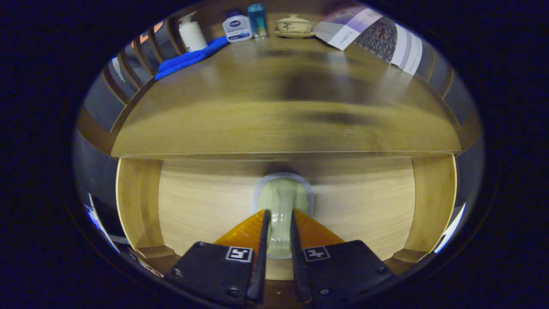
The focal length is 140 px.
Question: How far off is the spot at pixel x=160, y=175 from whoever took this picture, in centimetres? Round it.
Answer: Approx. 20 cm.

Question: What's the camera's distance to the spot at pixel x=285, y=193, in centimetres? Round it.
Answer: Approx. 15 cm.

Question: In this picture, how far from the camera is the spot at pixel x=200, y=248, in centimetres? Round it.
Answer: Approx. 6 cm.

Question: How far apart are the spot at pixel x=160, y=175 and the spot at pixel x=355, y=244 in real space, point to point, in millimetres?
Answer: Approx. 319 mm.

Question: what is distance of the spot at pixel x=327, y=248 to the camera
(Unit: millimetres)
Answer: Approx. 66 mm.

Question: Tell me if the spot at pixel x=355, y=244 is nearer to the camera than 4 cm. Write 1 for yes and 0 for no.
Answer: 0

